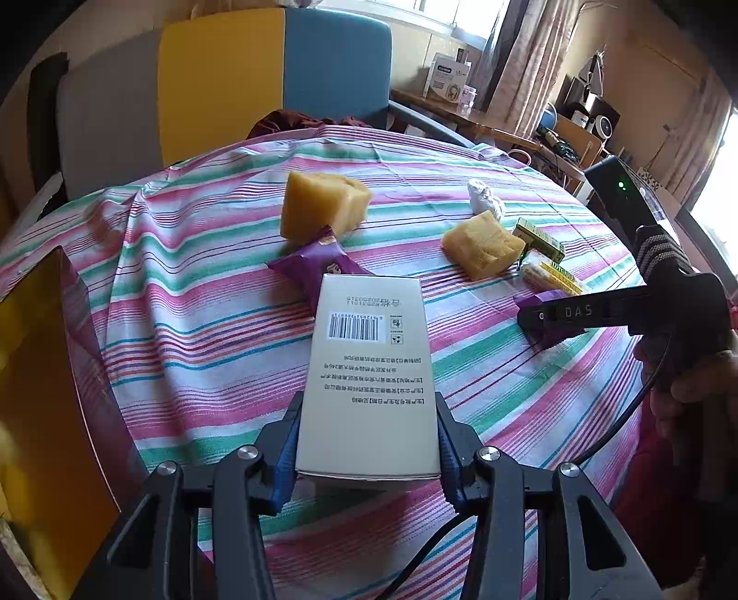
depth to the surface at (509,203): 15.3 in
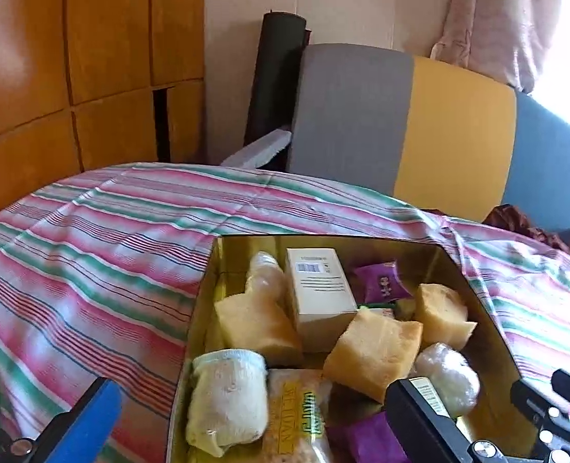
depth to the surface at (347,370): 7.9 in
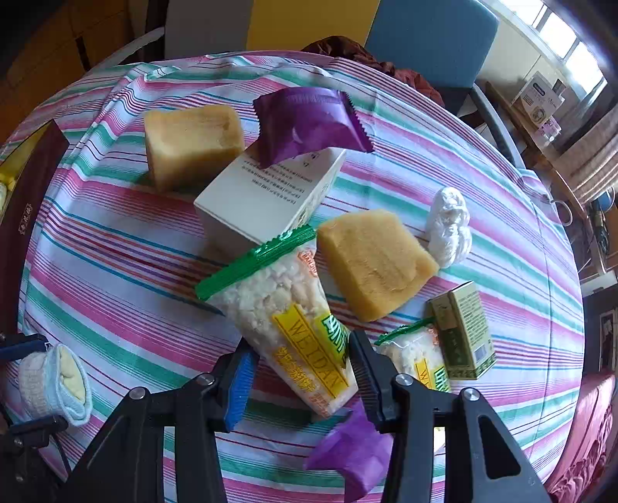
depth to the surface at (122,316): 5.0 in
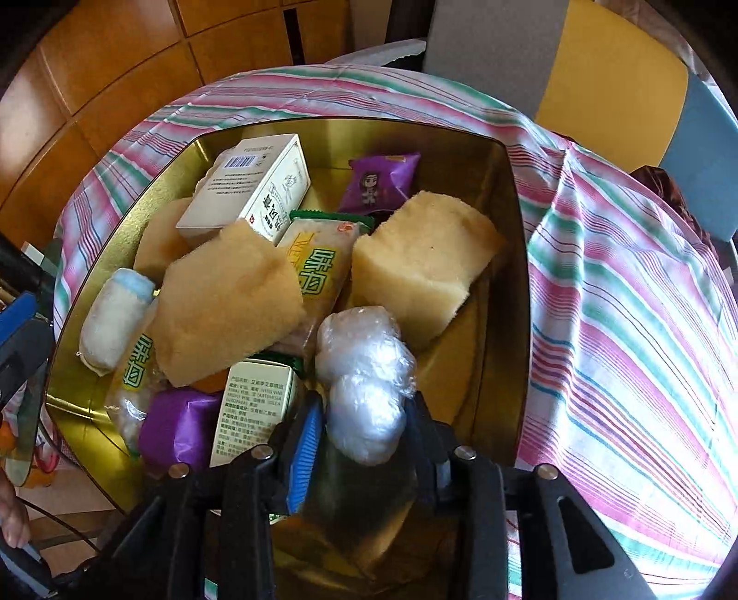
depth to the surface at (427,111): 10.2 in
